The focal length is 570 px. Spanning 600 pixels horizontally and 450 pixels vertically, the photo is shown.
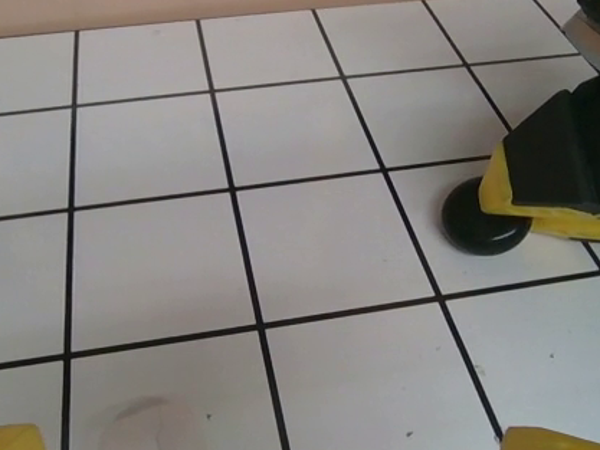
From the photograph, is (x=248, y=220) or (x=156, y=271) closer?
(x=156, y=271)

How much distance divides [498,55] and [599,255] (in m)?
0.199

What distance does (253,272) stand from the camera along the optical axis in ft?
1.047

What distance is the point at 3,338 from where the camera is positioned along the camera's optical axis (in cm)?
28.2

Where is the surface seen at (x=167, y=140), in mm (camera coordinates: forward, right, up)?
(385, -90, 58)

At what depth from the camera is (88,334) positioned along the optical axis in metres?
0.287

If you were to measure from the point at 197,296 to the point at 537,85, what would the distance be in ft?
1.010

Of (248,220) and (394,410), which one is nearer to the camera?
(394,410)

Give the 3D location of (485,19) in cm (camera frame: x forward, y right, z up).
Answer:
(50.0, 15.7, 17.5)

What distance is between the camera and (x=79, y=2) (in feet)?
1.483

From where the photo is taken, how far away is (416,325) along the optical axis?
304 millimetres

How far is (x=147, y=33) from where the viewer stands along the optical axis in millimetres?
463

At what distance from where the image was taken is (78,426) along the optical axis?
256 millimetres

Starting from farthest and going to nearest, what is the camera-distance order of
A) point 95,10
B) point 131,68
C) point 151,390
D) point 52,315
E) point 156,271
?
point 95,10 > point 131,68 > point 156,271 > point 52,315 > point 151,390

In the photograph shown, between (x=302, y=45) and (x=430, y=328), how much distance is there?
10.39 inches

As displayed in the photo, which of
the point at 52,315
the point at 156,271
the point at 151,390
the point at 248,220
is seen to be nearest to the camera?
the point at 151,390

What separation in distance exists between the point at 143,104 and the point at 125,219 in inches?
4.29

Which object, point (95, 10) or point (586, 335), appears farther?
point (95, 10)

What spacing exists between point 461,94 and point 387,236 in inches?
6.07

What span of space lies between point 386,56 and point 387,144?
0.335 feet

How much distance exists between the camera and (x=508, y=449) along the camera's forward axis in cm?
8.9

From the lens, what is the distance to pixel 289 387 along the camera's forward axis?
0.907 ft

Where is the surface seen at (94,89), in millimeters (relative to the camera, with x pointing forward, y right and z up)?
(415, -152, 100)
